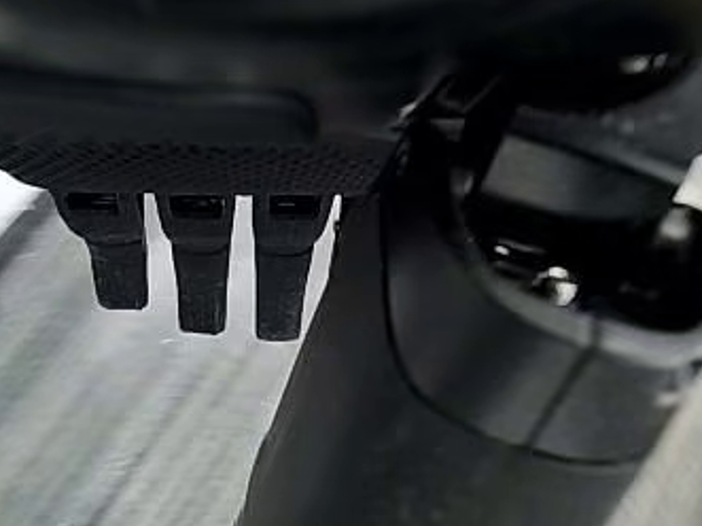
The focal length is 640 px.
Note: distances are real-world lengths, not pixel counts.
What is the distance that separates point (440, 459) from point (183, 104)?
4.0 centimetres

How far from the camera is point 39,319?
523 mm

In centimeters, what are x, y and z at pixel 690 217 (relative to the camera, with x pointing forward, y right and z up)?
(6.5, 3.1, 0.4)

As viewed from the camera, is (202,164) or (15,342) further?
(15,342)

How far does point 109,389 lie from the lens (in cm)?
54.0

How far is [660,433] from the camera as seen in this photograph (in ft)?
0.205

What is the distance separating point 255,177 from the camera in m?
0.076

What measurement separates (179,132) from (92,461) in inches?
21.43

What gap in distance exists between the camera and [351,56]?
0.051 m

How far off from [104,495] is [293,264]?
18.94 inches

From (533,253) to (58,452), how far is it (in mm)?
547

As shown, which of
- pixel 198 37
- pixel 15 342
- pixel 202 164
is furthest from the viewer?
pixel 15 342

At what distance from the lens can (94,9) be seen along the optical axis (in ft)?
0.147

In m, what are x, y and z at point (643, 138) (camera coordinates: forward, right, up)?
(0.058, 0.024, 0.010)

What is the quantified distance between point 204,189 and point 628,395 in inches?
2.12

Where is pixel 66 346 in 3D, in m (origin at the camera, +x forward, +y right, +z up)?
(0.530, -0.249, -0.073)

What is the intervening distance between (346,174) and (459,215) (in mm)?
18

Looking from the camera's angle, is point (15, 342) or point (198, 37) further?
point (15, 342)

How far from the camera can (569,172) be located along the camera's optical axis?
60 mm

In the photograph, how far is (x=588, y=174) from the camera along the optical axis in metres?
0.059

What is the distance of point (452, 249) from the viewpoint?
5.6cm

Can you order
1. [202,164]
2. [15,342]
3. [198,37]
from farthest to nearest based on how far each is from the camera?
[15,342] > [202,164] > [198,37]

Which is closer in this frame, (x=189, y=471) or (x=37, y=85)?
(x=37, y=85)
